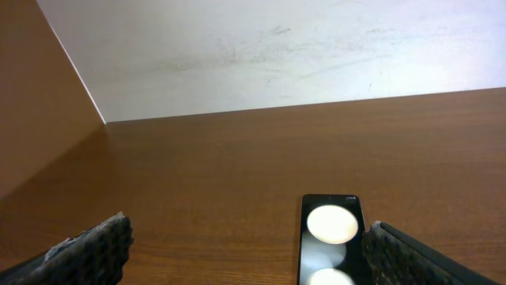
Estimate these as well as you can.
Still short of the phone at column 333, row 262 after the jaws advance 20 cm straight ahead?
no

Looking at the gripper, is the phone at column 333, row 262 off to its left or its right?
With respect to the fingers, the phone at column 333, row 262 is located on the right.

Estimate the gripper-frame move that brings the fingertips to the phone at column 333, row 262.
In the end effector's own frame, reaching the phone at column 333, row 262 takes a move of 8.1 cm right, 15.0 cm down and 10.9 cm forward.

